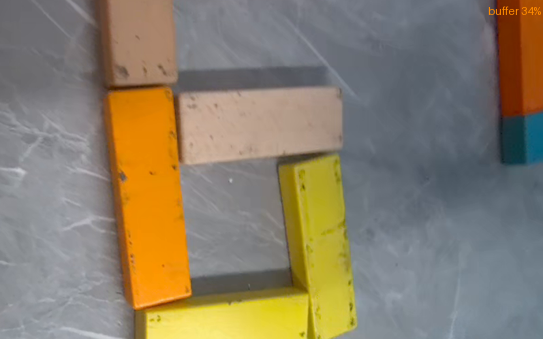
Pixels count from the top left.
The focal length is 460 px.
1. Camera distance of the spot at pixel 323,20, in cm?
26.0 cm
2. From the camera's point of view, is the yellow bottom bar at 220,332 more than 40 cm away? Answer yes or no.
no
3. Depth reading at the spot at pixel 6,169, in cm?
16.7 cm
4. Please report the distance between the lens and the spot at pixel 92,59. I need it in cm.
18.8 cm
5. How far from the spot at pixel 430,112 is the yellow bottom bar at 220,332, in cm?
18.1 cm
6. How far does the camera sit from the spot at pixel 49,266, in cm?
17.6 cm
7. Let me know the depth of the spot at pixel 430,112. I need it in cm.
30.8 cm
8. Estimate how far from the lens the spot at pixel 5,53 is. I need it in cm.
16.8 cm
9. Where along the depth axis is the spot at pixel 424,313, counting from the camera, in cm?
31.1 cm
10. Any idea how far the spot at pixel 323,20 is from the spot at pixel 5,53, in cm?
15.9 cm
